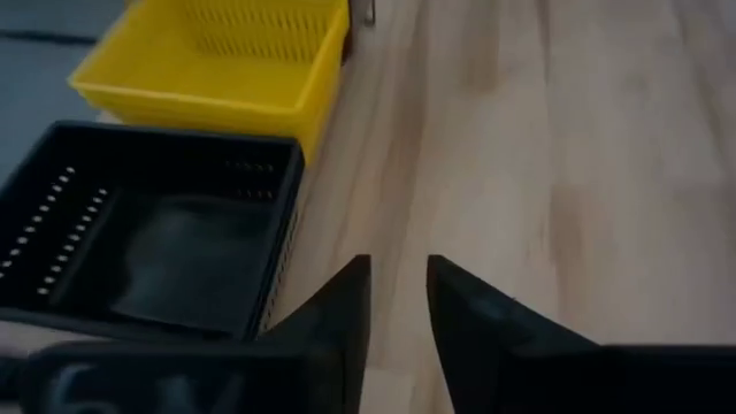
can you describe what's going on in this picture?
a dark two-fingered gripper is reaching over a light wooden surface with nothing between its fingers. on the left there's a black plastic basket with a yellow one just behind it. the image is a bit dim and blurry.
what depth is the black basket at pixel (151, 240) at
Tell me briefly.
Roughly 28.3 centimetres.
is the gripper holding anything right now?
no, it's empty
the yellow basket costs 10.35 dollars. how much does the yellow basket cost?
it costs 10.35 dollars.
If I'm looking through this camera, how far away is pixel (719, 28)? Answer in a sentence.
I'd say 38.1 centimetres.
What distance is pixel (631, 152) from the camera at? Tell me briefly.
Approximately 31.8 centimetres.
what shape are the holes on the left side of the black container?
they look like small round dots.
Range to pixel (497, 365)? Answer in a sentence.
Pixel (497, 365) sits about 6.4 centimetres away.
